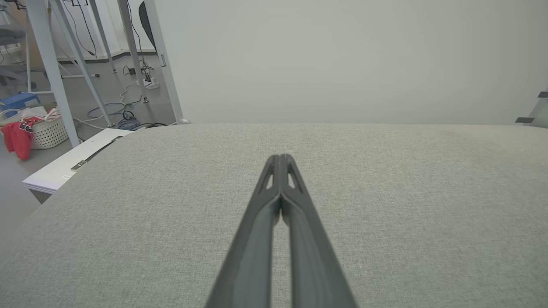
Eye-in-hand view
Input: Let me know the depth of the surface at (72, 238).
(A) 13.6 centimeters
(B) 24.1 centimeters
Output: B
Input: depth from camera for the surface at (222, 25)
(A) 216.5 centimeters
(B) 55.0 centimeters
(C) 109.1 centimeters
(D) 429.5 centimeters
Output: B
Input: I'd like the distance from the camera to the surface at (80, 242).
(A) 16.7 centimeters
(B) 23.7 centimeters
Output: B
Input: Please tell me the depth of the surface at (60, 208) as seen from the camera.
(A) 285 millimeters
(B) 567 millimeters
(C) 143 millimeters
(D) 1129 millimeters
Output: A
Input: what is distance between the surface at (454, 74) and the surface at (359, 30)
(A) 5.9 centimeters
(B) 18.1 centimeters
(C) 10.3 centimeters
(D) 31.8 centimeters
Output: D
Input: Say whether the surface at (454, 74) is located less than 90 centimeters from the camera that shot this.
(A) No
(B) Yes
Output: B
